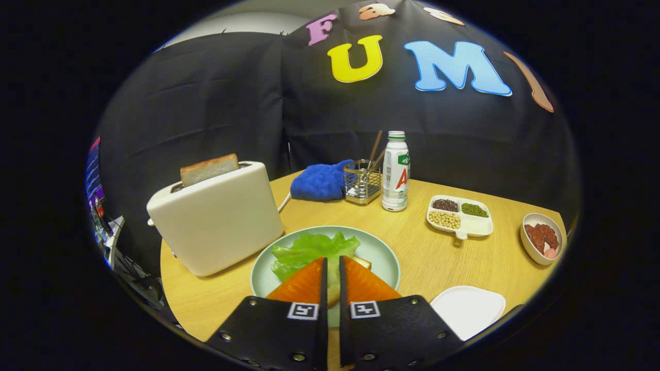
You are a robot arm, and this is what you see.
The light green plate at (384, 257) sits 21.8 cm from the camera.
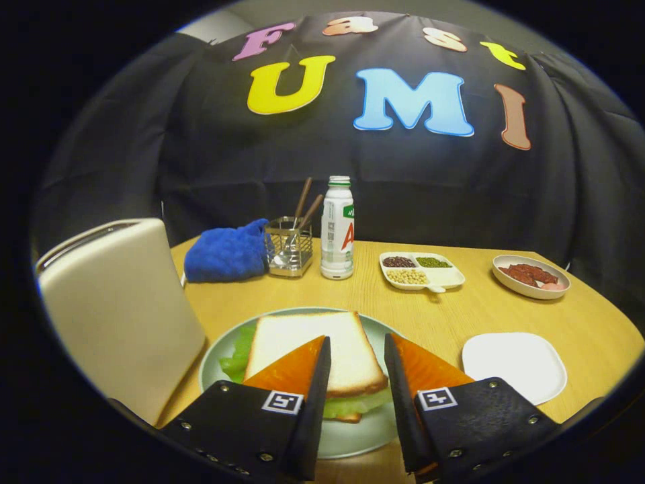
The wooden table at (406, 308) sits 29.7 cm from the camera.
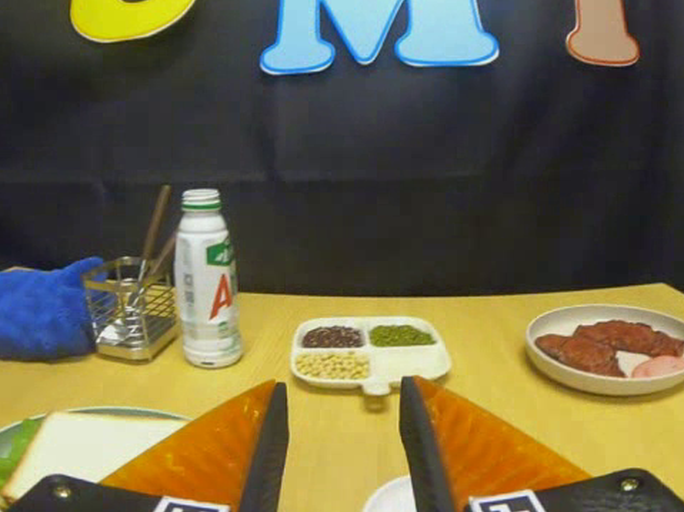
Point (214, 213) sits 44.7 cm from the camera.
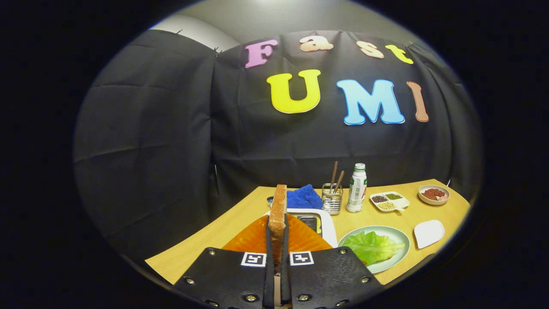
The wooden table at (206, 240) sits 32.6 cm from the camera.
